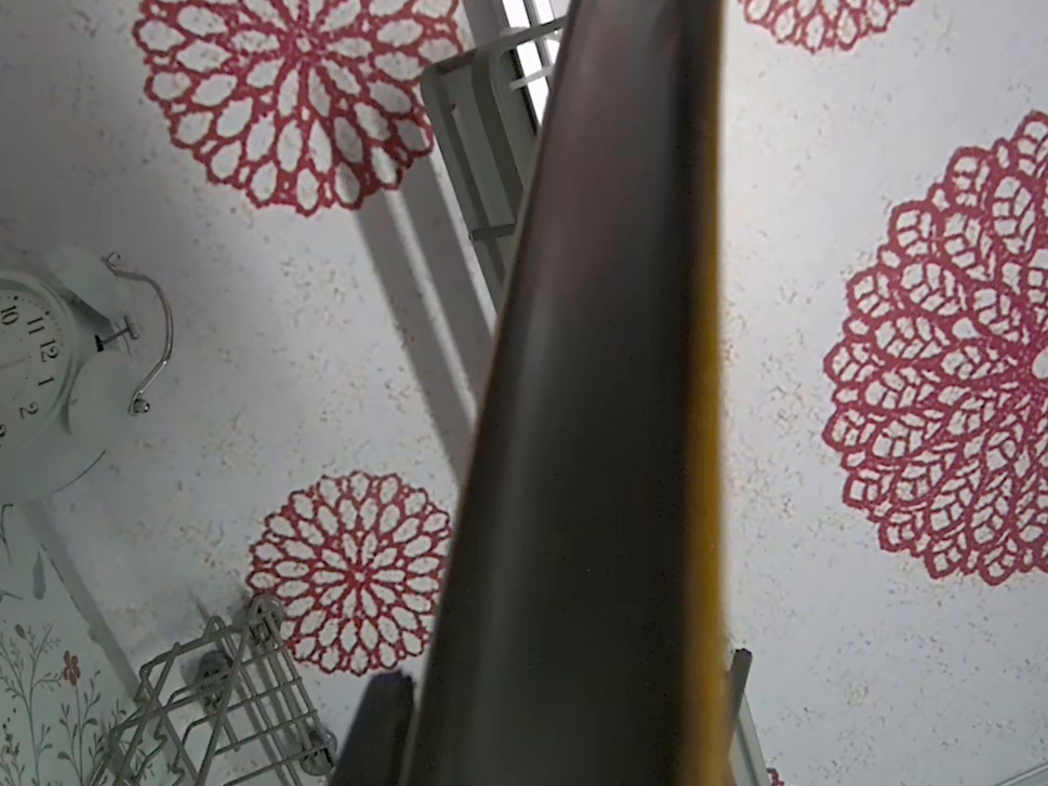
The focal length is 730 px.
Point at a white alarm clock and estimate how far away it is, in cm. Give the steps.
Pixel: (15, 380)
Opposite edges: (15, 271), (32, 497)
Apparent size = sqrt((32 - 15)**2 + (497 - 271)**2) = 227 px
Real size ~ 11.4 cm
Depth = focal length * real size / apparent size = 730 * 11.4 / 227 = 36.7 cm
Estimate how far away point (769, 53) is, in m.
0.51
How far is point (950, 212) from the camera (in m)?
0.55
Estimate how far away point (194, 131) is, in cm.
48.0
